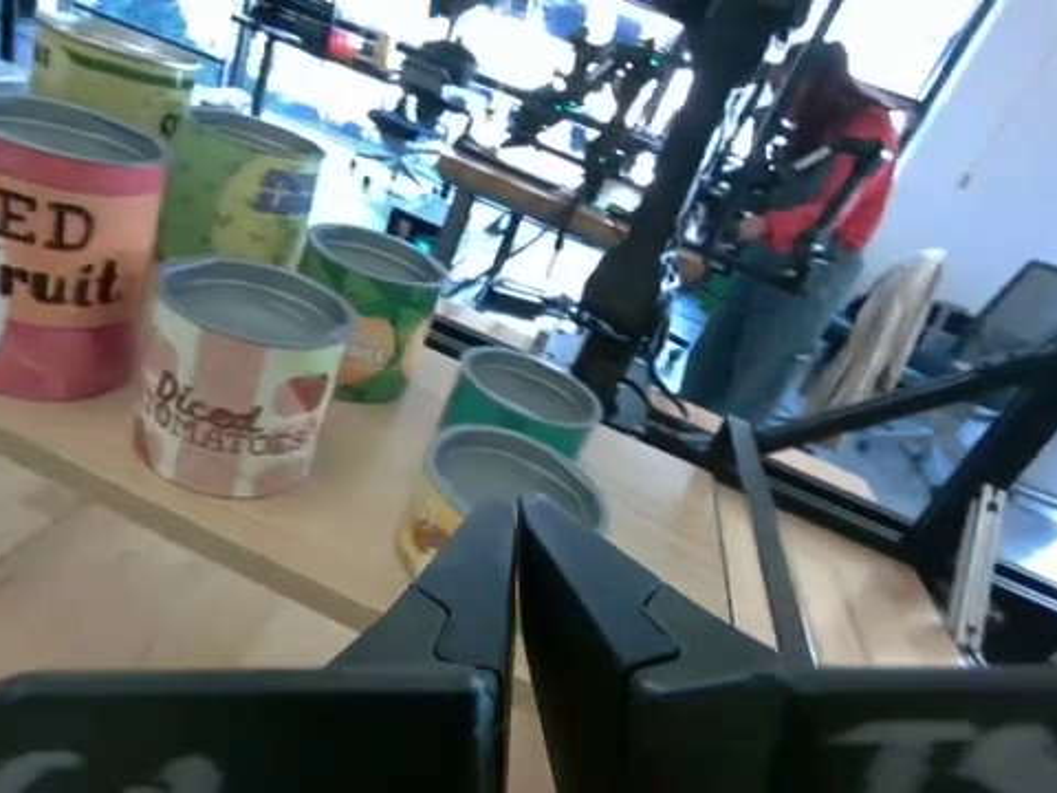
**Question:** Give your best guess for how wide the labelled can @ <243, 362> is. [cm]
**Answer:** Around 5.9 cm across.

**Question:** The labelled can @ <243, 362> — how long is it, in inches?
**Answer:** About 3.3 in, I think.

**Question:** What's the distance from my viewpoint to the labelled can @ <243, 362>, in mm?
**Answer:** I'd say 207 mm.

